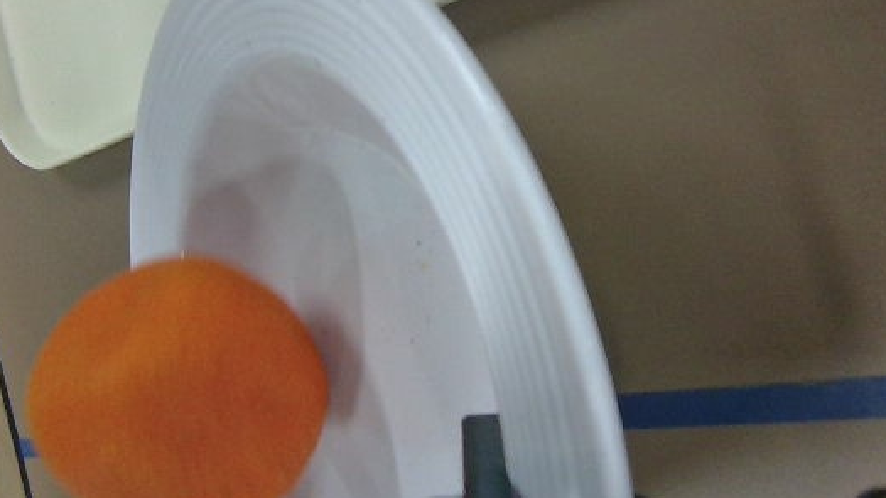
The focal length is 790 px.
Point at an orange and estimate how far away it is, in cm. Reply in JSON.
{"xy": [181, 384], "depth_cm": 22.0}
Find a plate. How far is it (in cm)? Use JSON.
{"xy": [326, 140], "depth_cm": 21.1}
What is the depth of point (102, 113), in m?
0.311
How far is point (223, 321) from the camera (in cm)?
23.1
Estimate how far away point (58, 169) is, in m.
0.337
